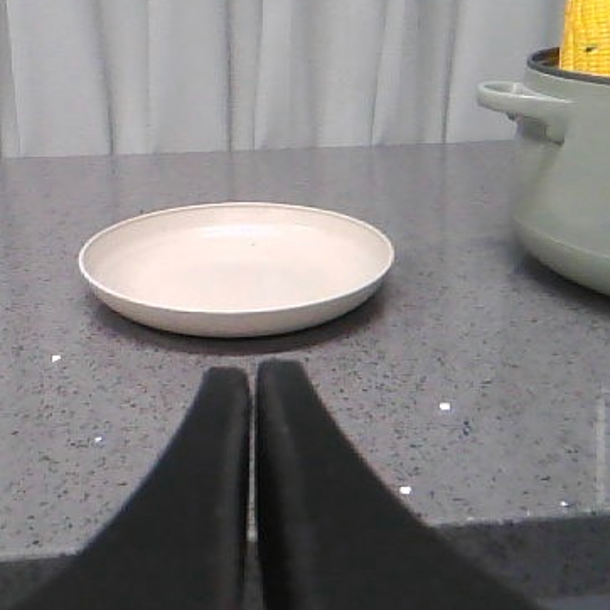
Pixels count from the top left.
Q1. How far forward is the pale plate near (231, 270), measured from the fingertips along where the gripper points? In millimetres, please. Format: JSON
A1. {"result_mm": 398}

